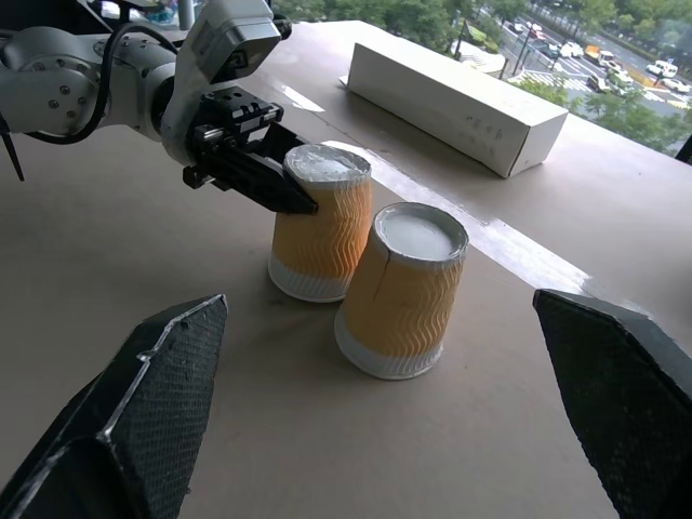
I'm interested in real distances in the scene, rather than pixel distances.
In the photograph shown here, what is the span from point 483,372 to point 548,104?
36.3 cm

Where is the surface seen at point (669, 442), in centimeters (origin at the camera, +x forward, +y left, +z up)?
(6.2, -4.8, -2.7)

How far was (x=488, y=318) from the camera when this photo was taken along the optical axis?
0.972ft

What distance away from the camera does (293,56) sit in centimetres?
66.5

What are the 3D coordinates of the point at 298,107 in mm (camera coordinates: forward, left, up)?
(525, 51, 187)

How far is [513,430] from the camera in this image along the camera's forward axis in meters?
0.23

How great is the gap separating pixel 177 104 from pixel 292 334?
6.26 inches

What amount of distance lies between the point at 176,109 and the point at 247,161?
0.06 meters

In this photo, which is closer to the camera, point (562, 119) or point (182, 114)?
point (182, 114)

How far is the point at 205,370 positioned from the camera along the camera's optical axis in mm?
87

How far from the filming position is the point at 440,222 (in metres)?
0.24

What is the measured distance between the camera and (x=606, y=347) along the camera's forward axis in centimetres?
7.5

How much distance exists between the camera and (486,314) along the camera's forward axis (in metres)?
0.30

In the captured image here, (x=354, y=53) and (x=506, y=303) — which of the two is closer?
(x=506, y=303)

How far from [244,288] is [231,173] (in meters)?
0.08

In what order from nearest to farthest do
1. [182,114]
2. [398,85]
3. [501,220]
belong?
[182,114]
[501,220]
[398,85]

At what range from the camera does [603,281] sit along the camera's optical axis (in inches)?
13.41

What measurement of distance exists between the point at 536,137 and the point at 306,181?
1.054 ft

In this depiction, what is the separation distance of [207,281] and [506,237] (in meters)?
0.25

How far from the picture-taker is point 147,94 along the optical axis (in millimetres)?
278

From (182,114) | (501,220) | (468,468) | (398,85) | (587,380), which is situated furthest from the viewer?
(398,85)

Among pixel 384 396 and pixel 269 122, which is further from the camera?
pixel 269 122

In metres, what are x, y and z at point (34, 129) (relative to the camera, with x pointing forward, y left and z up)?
(0.274, 0.199, 0.085)
